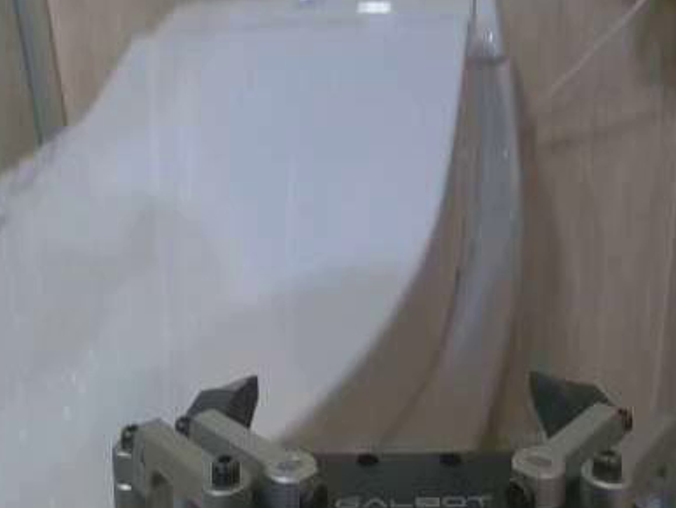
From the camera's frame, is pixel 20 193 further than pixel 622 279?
No

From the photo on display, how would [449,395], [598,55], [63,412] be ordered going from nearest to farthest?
[63,412]
[449,395]
[598,55]

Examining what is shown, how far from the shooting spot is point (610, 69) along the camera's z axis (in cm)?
79.9

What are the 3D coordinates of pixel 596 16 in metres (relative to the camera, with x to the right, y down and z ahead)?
(0.378, -0.261, 0.794)

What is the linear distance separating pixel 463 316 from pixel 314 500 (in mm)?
384

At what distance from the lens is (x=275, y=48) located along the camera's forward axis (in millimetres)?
577

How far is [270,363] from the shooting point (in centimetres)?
33.8

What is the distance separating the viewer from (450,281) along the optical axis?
439 millimetres

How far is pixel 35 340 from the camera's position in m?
0.39

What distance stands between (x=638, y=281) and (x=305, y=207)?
0.65 meters

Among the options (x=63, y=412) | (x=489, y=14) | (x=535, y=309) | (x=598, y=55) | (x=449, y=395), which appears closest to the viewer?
(x=63, y=412)

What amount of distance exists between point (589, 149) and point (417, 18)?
1.338 feet

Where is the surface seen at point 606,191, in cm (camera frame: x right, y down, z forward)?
(41.0, -7.2, 83.7)

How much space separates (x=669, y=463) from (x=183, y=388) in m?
0.26

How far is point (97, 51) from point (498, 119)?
728mm

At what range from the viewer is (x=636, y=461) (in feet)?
0.43

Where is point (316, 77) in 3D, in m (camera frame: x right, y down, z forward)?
(-0.020, -0.126, 0.537)

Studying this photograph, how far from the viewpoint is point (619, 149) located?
819mm

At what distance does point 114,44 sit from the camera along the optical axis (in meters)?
1.01

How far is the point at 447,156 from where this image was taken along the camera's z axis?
17.33 inches

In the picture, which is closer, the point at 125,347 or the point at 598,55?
the point at 125,347

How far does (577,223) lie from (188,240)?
649 mm
